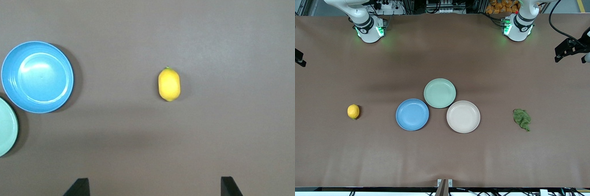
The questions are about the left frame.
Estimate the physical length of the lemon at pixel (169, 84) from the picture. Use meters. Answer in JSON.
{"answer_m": 0.091}
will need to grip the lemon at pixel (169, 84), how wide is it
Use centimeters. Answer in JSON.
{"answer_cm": 5.9}
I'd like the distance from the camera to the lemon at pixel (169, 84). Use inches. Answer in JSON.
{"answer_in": 22.6}
